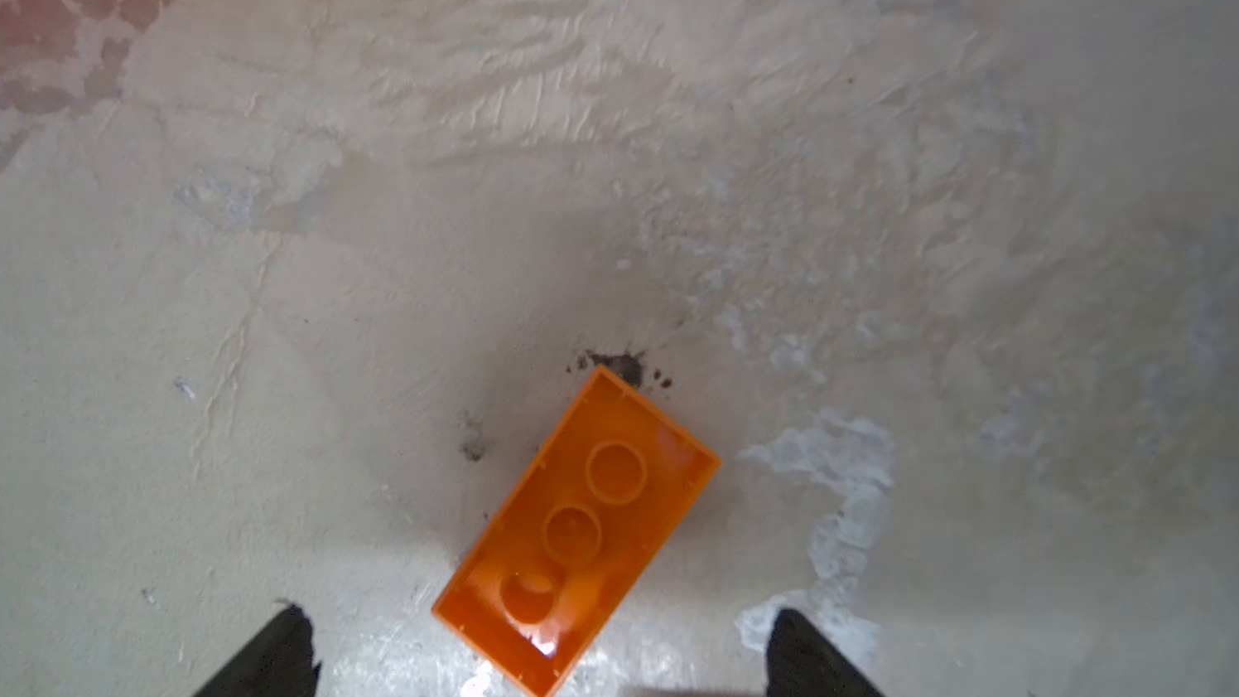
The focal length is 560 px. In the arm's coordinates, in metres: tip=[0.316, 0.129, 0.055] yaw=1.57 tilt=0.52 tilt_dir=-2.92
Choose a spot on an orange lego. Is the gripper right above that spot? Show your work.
Orange lego: at (612, 483)
Spot straight below the gripper: (561, 586)
Offset right in the image ~ 0.012 m
Offset up in the image ~ 0.022 m
Image right, in the arm's axes = (cos(yaw), sin(yaw)) = (cos(1.57), sin(1.57)) = (0.001, 1.000)
Image up, in the arm's axes = (-sin(yaw), cos(yaw)) = (-1.000, 0.001)
Move = offset right * image right + offset up * image up = 0.012 * (0.001, 1.000) + 0.022 * (-1.000, 0.001) = (-0.022, 0.012) m
Target = tip + move = (0.316, 0.129) + (-0.022, 0.012) = (0.294, 0.141) m
Distance to move = sqrt((-0.022)**2 + 0.012**2) = 0.025 m
Lined up (within 0.02 m)? 0.025 >= 0.02, so no
